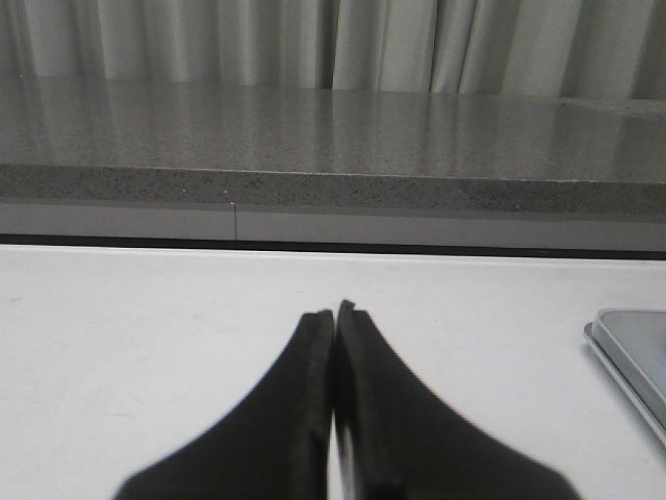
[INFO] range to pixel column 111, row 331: 437 mm
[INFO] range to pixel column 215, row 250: 596 mm
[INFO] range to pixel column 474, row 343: 442 mm
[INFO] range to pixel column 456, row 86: 1143 mm
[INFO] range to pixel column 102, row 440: 330 mm
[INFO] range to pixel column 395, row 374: 89 mm
